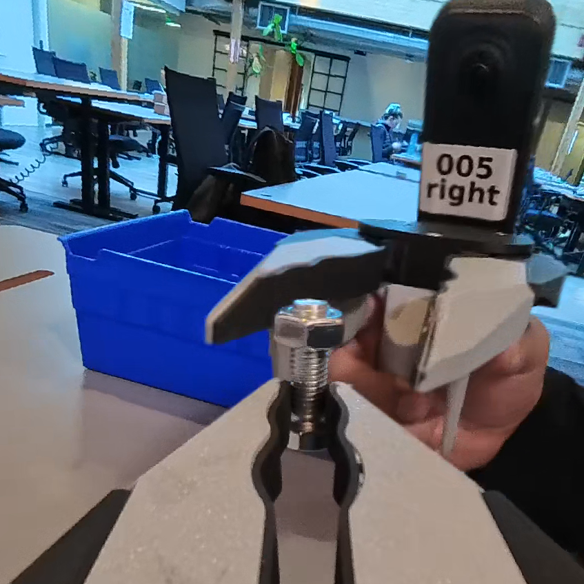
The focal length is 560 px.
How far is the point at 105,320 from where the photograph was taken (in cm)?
43.3

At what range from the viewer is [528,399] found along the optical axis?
237mm

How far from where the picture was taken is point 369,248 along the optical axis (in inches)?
8.33

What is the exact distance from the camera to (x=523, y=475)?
30.8cm

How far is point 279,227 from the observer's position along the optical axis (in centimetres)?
204.6

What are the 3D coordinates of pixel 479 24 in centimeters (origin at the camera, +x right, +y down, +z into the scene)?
(6.9, -9.1, 23.0)

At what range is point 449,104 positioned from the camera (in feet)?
0.804

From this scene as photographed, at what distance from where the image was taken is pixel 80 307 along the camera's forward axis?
435 mm

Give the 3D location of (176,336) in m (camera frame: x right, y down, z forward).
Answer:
(-0.084, 0.036, 0.419)

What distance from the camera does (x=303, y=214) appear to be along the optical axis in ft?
5.855

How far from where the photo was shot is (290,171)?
2.461m
